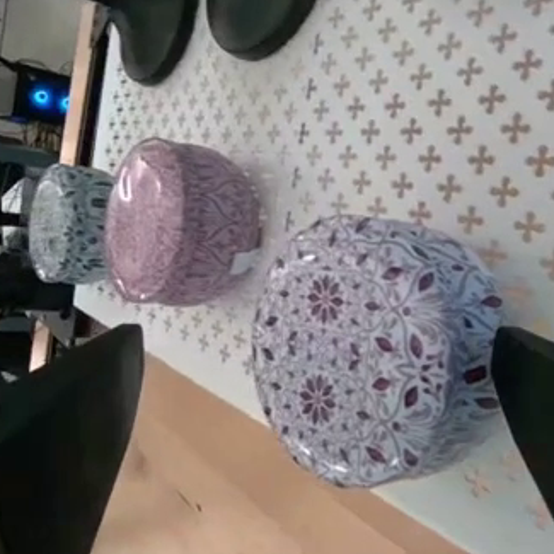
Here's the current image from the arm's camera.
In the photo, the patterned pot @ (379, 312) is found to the right of the gripper.
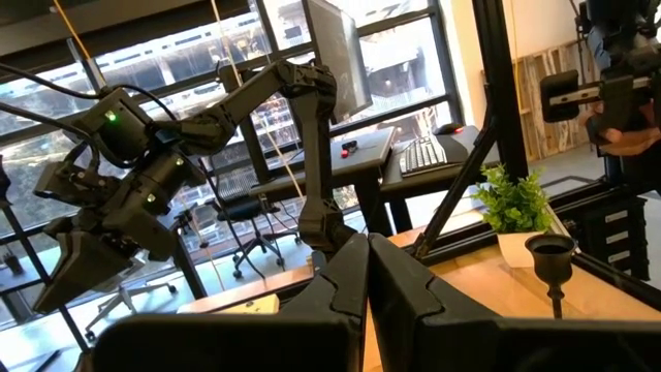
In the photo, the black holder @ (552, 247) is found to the right of the gripper.
